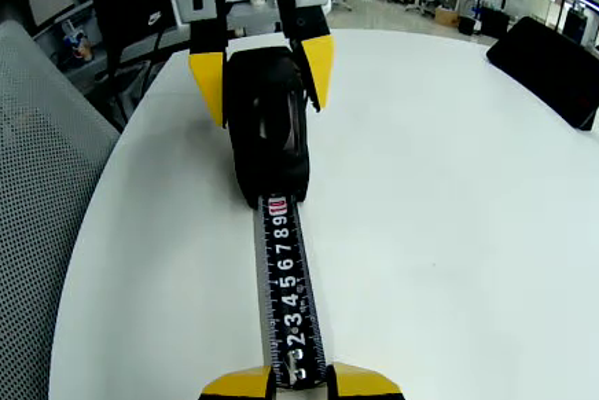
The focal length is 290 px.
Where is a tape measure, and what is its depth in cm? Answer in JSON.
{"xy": [289, 301], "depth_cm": 13.7}
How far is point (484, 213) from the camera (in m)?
0.174
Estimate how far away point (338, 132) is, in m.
0.232
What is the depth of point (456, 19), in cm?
296.3
